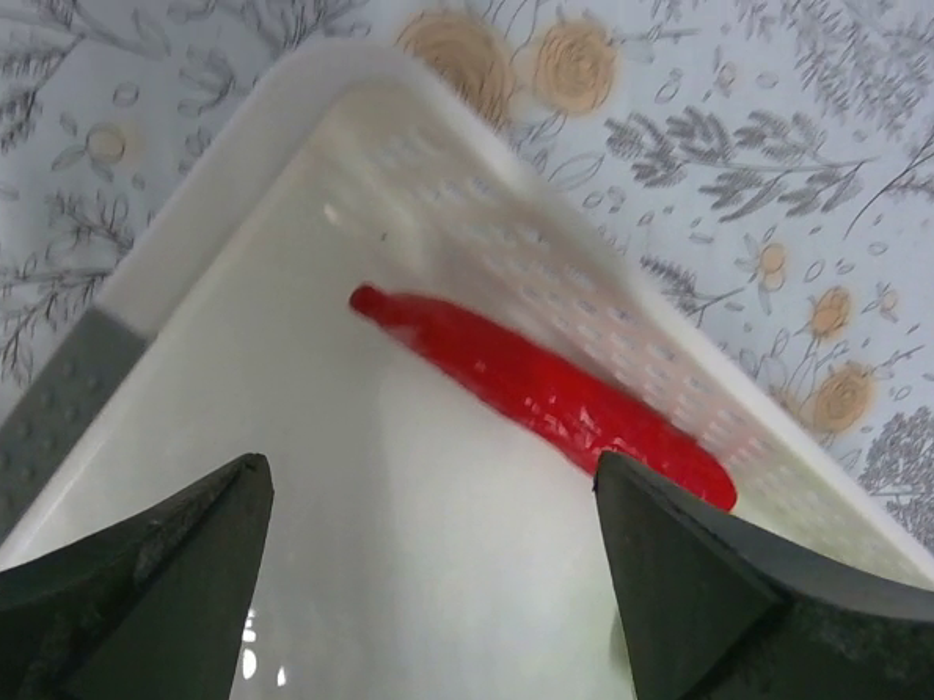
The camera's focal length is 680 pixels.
Prompt: What's the distance between the gripper's fingertips and the white basket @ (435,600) in m?
Response: Around 0.109m, I'd say.

